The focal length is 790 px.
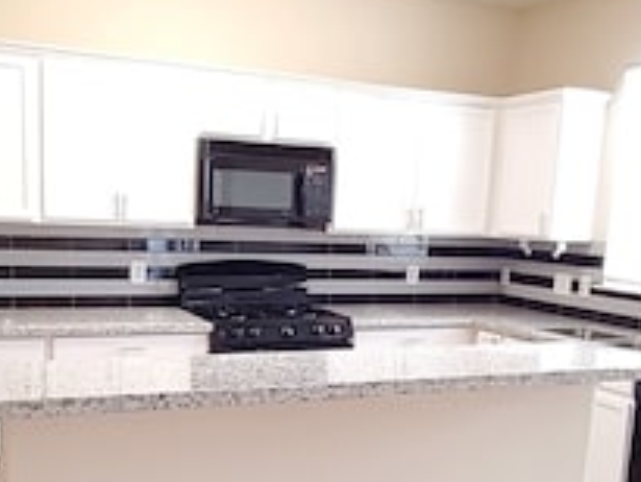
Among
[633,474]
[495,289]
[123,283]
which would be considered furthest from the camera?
[495,289]

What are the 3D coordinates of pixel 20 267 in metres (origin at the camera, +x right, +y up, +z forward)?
(-1.51, -0.14, 3.89)

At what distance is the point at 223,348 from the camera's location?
3698mm

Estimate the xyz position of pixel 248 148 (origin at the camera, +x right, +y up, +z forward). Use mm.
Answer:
(-374, 446, 4029)

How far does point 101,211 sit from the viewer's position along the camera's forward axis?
3.77 meters

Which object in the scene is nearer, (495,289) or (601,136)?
(601,136)

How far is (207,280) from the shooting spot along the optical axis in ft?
13.8

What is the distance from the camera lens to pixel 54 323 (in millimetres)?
3550

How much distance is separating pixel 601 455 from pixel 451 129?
77.0 inches

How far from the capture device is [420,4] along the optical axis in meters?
4.85

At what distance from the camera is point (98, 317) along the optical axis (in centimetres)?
379

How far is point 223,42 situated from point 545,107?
1.76 m

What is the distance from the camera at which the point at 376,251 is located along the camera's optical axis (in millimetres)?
4787

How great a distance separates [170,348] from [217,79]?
4.41 feet

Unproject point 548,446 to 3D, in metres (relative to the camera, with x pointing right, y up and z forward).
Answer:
(0.61, -0.56, 2.14)

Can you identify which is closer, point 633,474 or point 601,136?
point 633,474

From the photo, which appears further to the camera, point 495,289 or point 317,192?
point 495,289

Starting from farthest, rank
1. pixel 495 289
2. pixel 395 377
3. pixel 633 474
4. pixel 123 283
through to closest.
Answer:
pixel 495 289, pixel 123 283, pixel 633 474, pixel 395 377

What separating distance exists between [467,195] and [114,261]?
6.69 ft

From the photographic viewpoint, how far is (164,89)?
152 inches

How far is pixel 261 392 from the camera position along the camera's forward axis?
5.16 feet

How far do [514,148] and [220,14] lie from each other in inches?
70.2

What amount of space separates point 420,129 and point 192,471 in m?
3.13
